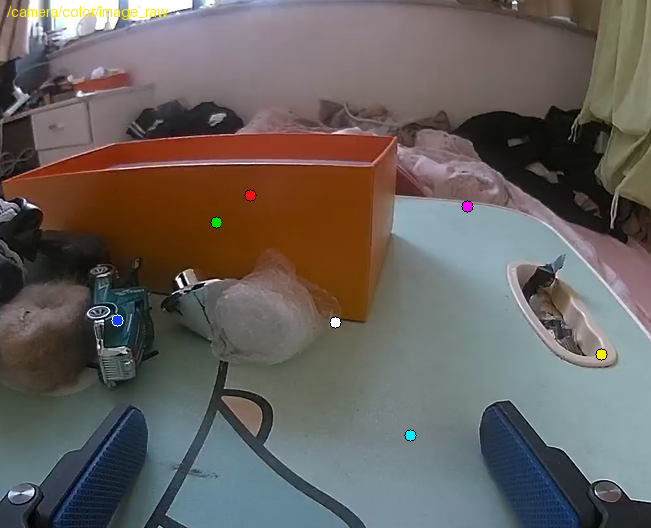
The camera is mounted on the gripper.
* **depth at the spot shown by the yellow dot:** 152 millimeters
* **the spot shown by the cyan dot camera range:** 121 millimeters
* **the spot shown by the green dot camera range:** 170 millimeters
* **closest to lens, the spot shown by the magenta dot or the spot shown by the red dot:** the spot shown by the red dot
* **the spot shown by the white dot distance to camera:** 180 millimeters
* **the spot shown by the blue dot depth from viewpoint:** 135 millimeters
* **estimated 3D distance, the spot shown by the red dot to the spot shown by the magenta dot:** 247 millimeters
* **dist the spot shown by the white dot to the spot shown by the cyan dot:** 70 millimeters
